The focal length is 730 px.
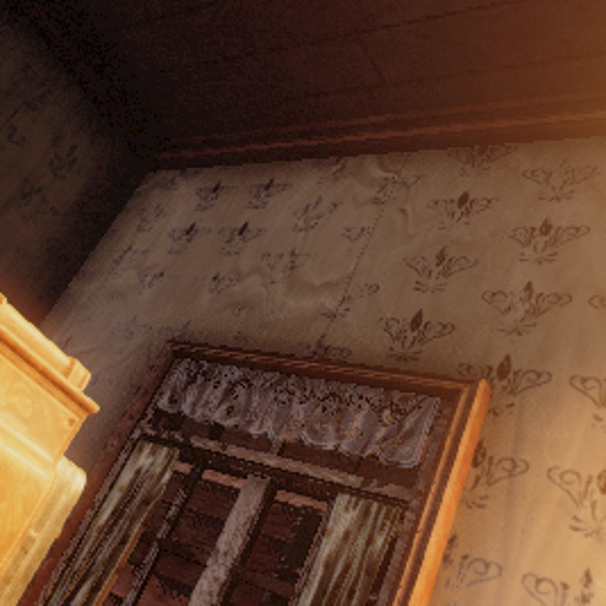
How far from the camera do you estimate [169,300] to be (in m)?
3.78

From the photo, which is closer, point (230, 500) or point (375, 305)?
point (375, 305)

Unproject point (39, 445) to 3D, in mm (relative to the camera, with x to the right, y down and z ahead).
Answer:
(-429, 228, 1185)

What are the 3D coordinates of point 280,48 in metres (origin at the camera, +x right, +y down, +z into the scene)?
(-0.12, -1.33, 3.68)

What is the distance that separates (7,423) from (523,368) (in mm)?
1910

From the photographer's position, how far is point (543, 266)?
111 inches

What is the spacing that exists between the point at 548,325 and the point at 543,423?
0.39m

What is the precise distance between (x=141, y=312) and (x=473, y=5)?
220 cm

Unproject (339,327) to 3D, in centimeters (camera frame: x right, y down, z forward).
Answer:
(15, 9, 312)

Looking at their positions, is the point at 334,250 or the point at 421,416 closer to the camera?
the point at 421,416

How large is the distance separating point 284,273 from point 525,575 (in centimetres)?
176

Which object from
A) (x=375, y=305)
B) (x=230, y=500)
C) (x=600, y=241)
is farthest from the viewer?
(x=230, y=500)

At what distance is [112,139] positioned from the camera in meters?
4.52

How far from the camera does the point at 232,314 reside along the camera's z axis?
349cm

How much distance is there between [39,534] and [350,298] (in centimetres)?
213

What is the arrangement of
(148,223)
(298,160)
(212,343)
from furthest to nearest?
(148,223) → (298,160) → (212,343)

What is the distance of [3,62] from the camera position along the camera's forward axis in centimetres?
388

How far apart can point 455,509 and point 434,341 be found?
2.23ft

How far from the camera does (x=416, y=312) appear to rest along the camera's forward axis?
2975 mm

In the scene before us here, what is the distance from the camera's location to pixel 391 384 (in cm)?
272

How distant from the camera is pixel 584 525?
2199mm

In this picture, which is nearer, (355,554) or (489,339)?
(355,554)

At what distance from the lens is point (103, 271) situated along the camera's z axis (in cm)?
426
